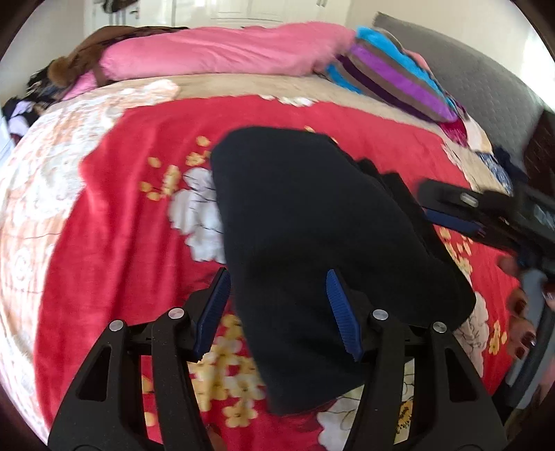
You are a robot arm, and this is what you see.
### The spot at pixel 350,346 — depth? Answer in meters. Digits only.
0.065

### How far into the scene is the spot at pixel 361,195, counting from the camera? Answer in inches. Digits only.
5.6

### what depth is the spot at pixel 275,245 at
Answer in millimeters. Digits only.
129

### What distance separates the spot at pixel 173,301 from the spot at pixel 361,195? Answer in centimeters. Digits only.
16.9

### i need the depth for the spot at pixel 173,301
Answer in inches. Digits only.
6.0

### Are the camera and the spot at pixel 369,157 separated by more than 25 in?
No

